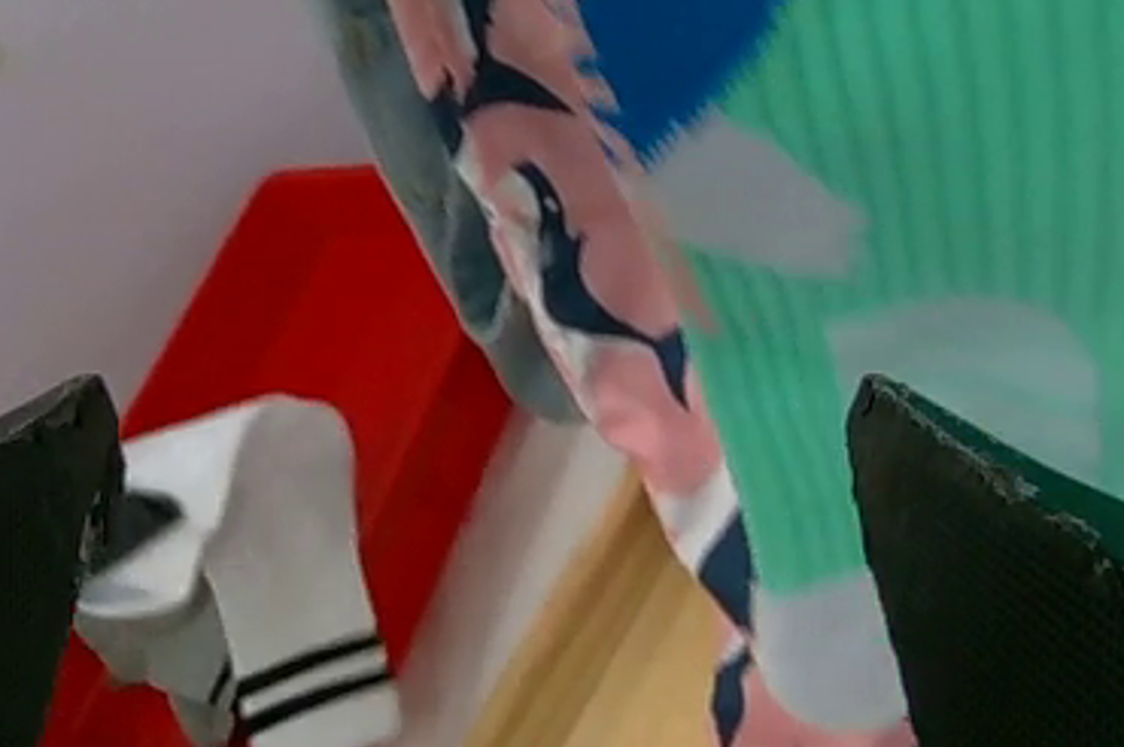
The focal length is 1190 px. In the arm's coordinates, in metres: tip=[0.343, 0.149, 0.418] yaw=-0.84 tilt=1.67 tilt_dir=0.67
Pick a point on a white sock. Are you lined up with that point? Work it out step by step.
White sock: at (259, 469)
Going straight down, the gripper lands: below the picture
Gap right in the picture ≈ -0.267 m
Gap up in the picture ≈ 0.227 m
Picture right, in the arm's axes = (cos(yaw), sin(yaw)) = (cos(-0.84), sin(-0.84)) = (0.667, -0.745)
Picture up, in the arm's axes = (-sin(yaw), cos(yaw)) = (0.745, 0.667)
Move = gap right × picture right + gap up × picture up = -0.267 × (0.667, -0.745) + 0.227 × (0.745, 0.667) = (-0.009, 0.350) m
Goal = tip + move = (0.343, 0.149) + (-0.009, 0.350) = (0.334, 0.499) m
Distance to move = √((-0.009)² + 0.350²) = 0.350 m
Lined up (within 0.02 m)? 0.350 ≥ 0.02, so no
